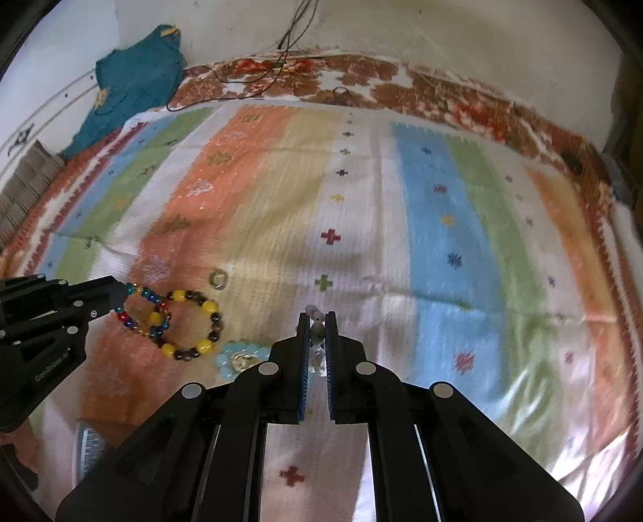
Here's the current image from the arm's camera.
From the camera's point of view, which is nearer: the surface at x=410, y=234 or the surface at x=151, y=410? Answer: The surface at x=151, y=410.
Work out which of the surface at x=159, y=223 and the surface at x=395, y=348 is closer to the camera. Answer: The surface at x=395, y=348.
What distance is the surface at x=290, y=101 from the camera at? Answer: 17.7 inches.
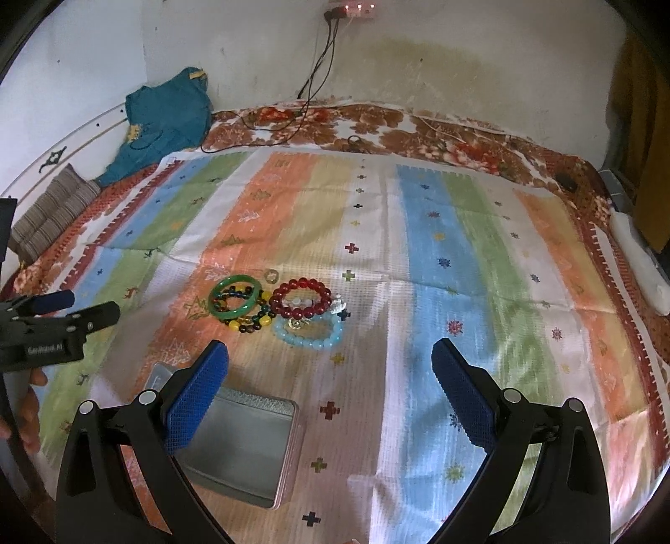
From the camera's point of view, which is nearer: the surface at x=240, y=222 or the surface at x=168, y=400? Answer: The surface at x=168, y=400.
Work out which of the surface at x=300, y=247 and the surface at x=466, y=182 is closer to the camera. Answer: The surface at x=300, y=247.
What distance is the surface at x=157, y=378 from the camera at? Answer: 7.0 inches.
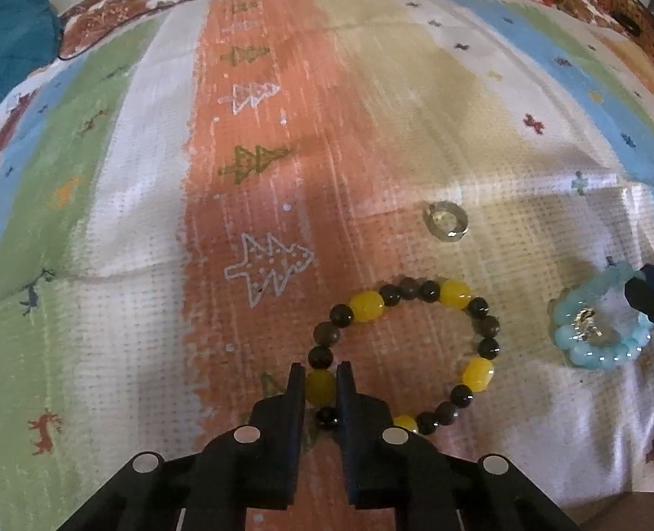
From the camera's point of view, which is nearer: the surface at x=234, y=63 or the surface at x=339, y=529? Answer: The surface at x=339, y=529.
Work out which of the surface at x=167, y=400 and the surface at x=532, y=253 is closer to the camera. Answer: The surface at x=167, y=400.
What distance is the surface at x=529, y=328 from the camera at? Answer: 4.9 inches.
